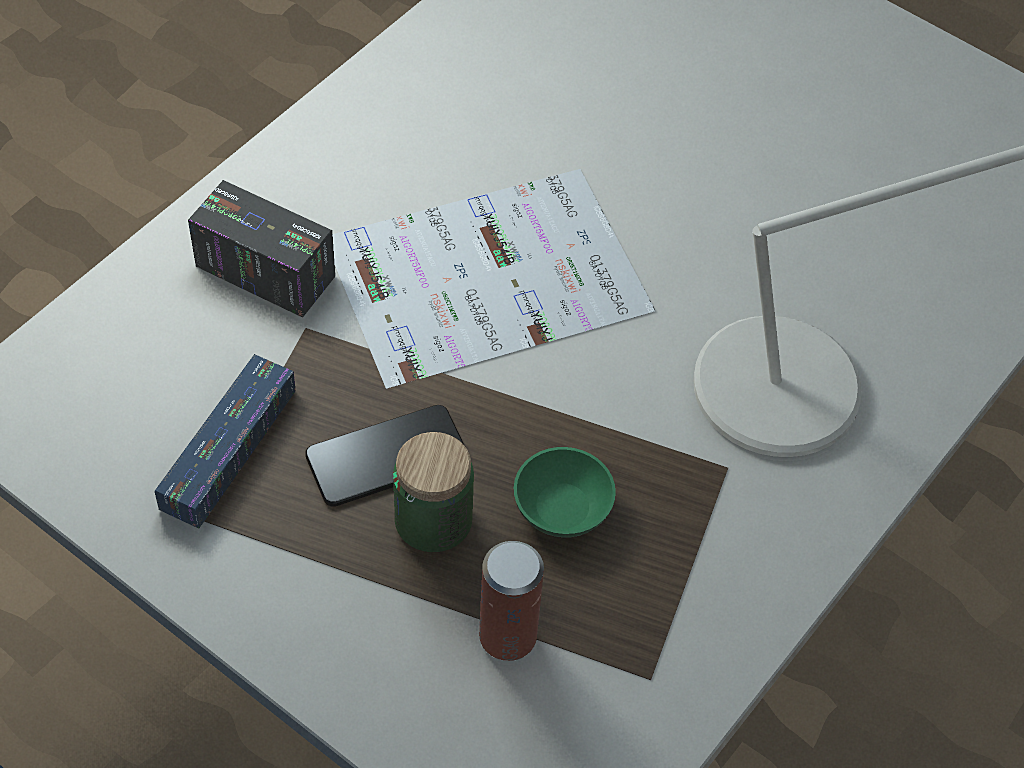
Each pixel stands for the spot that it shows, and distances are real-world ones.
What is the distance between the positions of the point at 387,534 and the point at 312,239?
32.0 cm

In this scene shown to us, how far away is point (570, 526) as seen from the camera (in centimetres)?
171.1

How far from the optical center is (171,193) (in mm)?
2734

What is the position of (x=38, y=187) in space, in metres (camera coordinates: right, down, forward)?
(-0.723, -0.300, 2.731)

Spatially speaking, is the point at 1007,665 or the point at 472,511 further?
the point at 1007,665

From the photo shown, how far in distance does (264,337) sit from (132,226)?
93.6cm

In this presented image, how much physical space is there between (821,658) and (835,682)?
0.04 metres

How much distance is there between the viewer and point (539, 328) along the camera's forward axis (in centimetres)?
185.1

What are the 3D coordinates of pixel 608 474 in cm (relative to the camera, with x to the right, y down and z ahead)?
(9.2, 8.7, 171.2)

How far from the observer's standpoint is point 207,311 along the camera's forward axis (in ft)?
6.07

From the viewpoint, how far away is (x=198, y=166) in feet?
9.08

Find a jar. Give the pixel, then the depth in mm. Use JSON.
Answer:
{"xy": [433, 492], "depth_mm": 1609}

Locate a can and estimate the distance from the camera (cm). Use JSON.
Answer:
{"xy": [510, 600], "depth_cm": 153.3}

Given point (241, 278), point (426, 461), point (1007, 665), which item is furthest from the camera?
point (1007, 665)

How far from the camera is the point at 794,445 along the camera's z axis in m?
1.76

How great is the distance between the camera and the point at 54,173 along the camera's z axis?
274.8 cm

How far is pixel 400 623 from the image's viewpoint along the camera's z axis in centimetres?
165.1

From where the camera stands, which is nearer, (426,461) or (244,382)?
(426,461)

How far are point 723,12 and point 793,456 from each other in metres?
0.63
